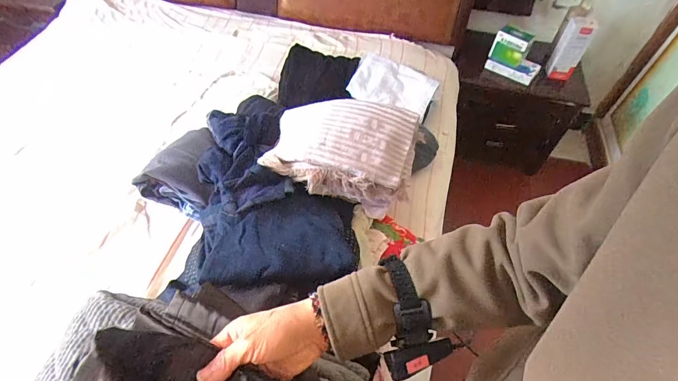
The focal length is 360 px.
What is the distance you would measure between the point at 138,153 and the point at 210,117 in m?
0.30

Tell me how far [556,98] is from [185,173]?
58.78 inches

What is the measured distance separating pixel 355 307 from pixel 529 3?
173.5 cm

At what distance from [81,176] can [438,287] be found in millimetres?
1122

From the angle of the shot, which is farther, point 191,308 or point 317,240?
point 317,240

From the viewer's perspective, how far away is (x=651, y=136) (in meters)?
0.24

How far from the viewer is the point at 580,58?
142.5 centimetres

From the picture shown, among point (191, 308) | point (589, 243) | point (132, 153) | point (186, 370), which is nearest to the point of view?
point (589, 243)

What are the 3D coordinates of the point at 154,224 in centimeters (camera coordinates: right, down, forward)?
(-50.8, 9.5, 99.9)

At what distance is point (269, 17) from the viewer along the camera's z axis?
161.1 centimetres

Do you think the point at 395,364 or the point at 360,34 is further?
the point at 360,34

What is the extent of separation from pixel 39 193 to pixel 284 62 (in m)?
0.87

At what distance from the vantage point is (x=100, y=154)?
1.12m

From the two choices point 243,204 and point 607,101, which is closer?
point 243,204

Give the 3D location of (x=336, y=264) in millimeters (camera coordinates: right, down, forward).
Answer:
(-4, 138, 674)

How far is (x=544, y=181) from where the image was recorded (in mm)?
1648

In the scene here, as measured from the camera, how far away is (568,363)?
0.22m

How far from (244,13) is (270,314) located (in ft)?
5.38

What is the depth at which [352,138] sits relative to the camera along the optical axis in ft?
2.83

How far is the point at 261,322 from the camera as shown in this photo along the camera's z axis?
36.3cm

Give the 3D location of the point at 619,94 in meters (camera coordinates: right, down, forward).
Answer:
(1.249, -0.425, 1.597)

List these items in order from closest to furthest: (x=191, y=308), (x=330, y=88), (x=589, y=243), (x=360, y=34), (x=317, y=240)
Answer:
(x=589, y=243) < (x=191, y=308) < (x=317, y=240) < (x=330, y=88) < (x=360, y=34)

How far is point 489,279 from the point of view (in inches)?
13.93
